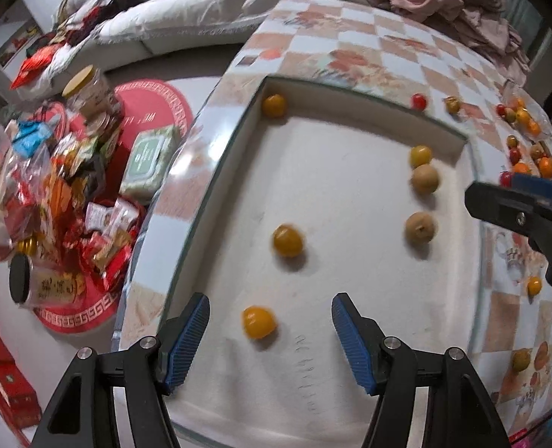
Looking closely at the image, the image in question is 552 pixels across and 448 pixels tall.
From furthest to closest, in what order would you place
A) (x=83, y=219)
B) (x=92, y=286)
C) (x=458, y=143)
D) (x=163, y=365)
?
(x=92, y=286) → (x=83, y=219) → (x=458, y=143) → (x=163, y=365)

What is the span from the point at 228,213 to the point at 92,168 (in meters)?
0.393

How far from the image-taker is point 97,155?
1.156 ft

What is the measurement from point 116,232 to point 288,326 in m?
0.344

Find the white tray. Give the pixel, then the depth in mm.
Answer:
(343, 242), 164 mm

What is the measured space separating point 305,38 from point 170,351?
0.386 metres

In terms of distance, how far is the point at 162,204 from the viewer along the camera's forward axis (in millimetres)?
188

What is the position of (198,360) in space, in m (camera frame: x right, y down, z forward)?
(-0.056, 0.099, 0.140)

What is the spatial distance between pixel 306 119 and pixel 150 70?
5.019 feet

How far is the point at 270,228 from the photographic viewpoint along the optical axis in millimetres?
170

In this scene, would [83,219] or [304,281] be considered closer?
[304,281]

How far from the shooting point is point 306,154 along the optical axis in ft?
0.627

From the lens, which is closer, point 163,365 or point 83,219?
point 163,365

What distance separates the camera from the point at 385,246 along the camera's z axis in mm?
161

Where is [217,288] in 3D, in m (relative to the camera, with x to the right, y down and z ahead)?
(-0.042, 0.046, 0.157)

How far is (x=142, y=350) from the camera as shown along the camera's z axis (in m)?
0.065

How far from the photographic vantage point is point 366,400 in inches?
4.87

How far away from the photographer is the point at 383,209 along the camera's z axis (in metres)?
0.171
